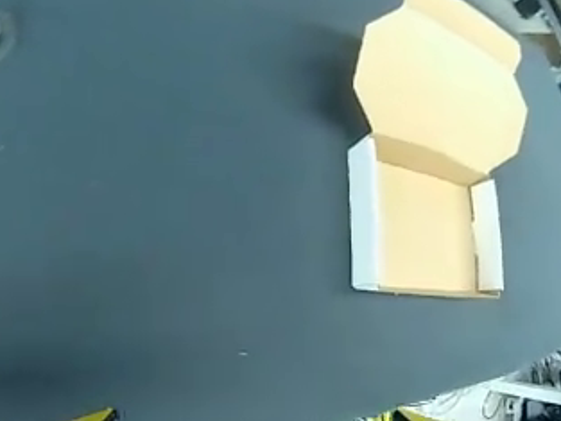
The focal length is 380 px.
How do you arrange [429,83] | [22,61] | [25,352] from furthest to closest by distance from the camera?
[429,83] > [22,61] > [25,352]

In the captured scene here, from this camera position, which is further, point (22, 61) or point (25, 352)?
point (22, 61)

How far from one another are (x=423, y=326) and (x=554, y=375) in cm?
192.7

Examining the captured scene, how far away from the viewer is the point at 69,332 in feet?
0.831

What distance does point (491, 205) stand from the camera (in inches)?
16.82

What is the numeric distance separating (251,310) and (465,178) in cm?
31.8

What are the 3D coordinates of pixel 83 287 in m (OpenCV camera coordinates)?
(-0.157, 0.056, 0.267)

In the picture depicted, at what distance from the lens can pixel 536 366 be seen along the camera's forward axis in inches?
58.23

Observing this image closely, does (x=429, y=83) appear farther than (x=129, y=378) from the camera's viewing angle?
Yes

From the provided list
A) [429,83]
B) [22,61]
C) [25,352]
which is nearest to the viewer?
[25,352]

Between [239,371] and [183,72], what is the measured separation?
0.284 meters

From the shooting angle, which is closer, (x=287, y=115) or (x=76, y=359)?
(x=76, y=359)

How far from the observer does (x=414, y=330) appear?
0.377 metres

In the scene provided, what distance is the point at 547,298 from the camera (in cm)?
50.4

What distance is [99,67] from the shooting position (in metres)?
0.315

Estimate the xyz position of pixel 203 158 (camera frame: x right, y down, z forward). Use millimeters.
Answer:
(-68, -48, 331)

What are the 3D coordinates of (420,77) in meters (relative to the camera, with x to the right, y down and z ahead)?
(0.142, -0.141, 0.355)

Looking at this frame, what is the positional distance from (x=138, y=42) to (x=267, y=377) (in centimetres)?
34.6

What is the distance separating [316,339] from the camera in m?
0.331

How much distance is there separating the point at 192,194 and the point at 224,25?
19.9 centimetres

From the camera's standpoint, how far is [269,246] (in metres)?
0.335

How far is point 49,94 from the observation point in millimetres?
291

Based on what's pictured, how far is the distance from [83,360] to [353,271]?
259 mm
